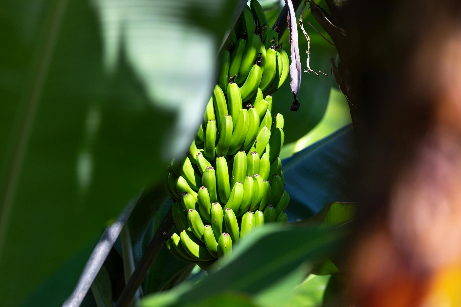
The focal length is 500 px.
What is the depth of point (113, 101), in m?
0.75
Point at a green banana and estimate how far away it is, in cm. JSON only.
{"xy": [233, 101], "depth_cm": 112.9}
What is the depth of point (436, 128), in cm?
64.4
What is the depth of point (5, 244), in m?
0.78
